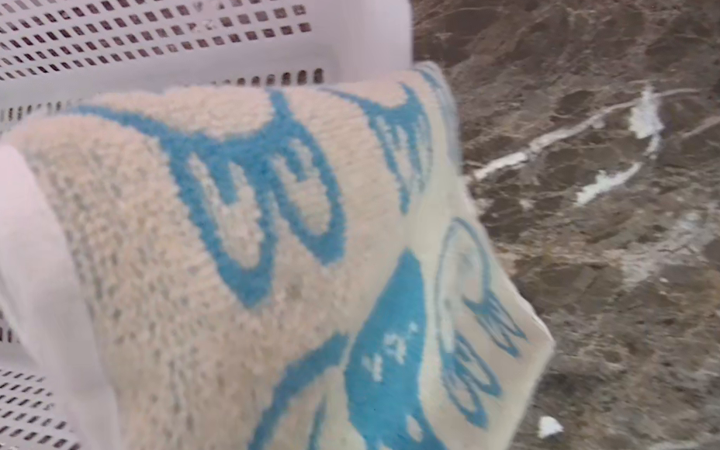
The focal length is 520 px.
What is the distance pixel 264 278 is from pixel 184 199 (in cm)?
1.7

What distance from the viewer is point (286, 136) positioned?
0.300ft

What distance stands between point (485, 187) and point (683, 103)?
8.5 centimetres

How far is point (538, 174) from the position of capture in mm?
298

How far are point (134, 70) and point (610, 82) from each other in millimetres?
262

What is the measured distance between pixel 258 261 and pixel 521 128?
0.805ft

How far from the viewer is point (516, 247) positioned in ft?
0.974

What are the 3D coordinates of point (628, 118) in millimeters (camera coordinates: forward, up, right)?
(295, 46, 117)

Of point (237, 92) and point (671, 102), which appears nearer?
point (237, 92)

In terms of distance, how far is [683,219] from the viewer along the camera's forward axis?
289 mm

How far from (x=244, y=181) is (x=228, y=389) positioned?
0.029m

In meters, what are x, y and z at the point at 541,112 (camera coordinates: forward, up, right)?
(0.300, 0.051, 0.083)

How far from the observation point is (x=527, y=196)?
29.8cm

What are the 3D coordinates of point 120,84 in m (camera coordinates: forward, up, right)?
(0.334, 0.092, -0.164)

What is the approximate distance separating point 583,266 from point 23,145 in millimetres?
274

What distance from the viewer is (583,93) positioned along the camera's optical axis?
0.978ft

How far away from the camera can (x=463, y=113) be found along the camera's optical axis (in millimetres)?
305

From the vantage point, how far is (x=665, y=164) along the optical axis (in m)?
0.292

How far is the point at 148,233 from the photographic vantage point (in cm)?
6.5
